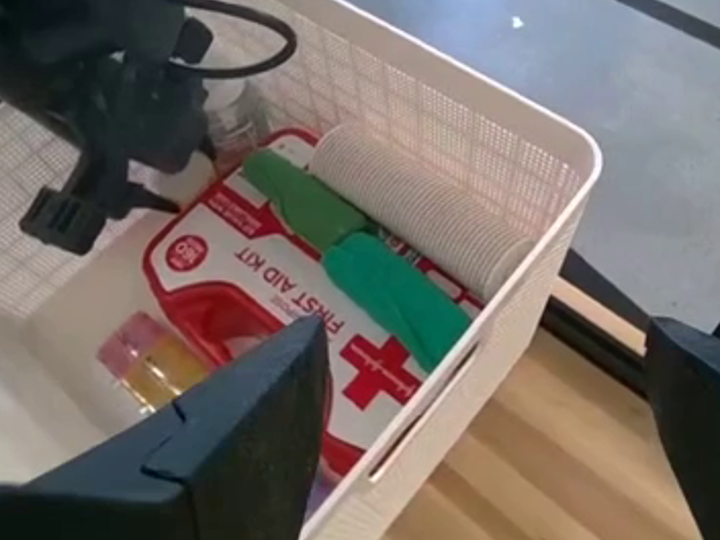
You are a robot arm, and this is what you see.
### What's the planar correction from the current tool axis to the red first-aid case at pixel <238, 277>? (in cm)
left by 15 cm; down by 14 cm

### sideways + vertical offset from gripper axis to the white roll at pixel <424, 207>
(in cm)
left by 2 cm; down by 9 cm

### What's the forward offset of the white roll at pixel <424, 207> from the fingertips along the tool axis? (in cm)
approx. 31 cm

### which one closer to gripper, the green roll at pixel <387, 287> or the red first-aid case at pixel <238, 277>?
the green roll

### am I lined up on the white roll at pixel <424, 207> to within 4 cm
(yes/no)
no

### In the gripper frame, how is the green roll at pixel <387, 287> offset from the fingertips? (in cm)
left by 4 cm; down by 13 cm; forward by 28 cm

